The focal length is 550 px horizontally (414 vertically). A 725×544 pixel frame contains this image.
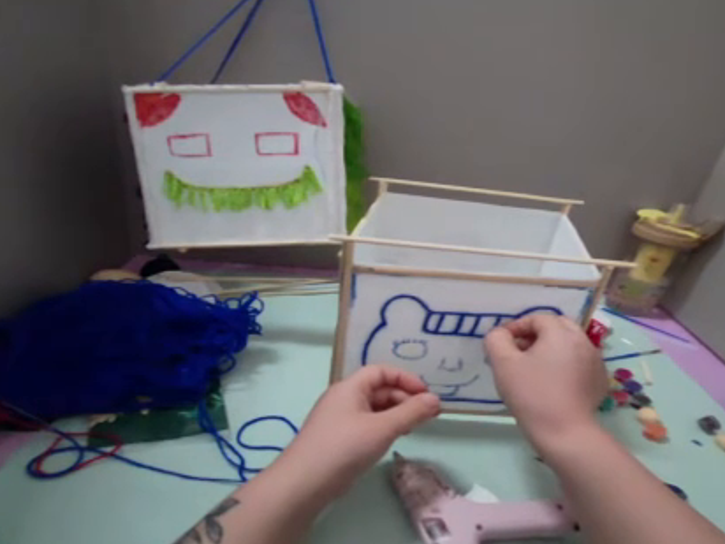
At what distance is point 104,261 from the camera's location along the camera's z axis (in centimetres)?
68.9

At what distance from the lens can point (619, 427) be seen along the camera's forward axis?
0.515m

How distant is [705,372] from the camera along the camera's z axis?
0.635 meters

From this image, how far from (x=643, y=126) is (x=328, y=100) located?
898 mm

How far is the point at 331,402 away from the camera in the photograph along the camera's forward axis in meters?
0.373

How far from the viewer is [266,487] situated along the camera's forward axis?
0.321 meters

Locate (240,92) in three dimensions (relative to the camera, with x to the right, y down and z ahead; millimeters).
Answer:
(-108, -216, 508)

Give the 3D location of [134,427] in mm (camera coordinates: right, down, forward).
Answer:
(-182, 166, 460)

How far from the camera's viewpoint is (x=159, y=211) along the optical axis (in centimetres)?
54.4

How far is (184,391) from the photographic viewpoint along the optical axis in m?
0.488

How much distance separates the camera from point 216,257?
0.775 m

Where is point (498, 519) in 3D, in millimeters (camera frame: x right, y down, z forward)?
(95, 228, 378)

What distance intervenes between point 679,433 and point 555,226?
303mm

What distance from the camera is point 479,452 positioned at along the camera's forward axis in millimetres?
459

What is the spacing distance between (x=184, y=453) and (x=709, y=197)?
73.2 cm
